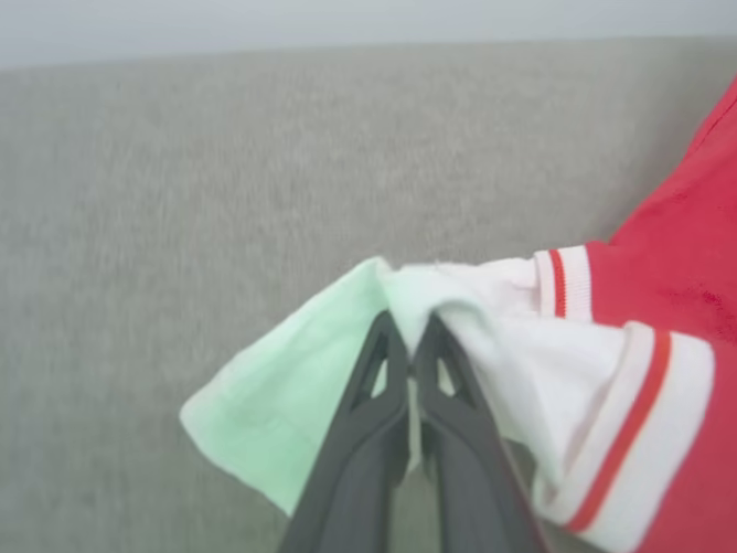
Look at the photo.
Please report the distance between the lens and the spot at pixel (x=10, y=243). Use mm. 212 mm.
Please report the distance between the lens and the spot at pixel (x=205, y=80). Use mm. 278 mm.
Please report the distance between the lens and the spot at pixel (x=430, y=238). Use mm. 199 mm.
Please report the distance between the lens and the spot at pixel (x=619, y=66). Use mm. 262 mm.
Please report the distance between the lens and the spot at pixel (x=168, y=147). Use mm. 243 mm.
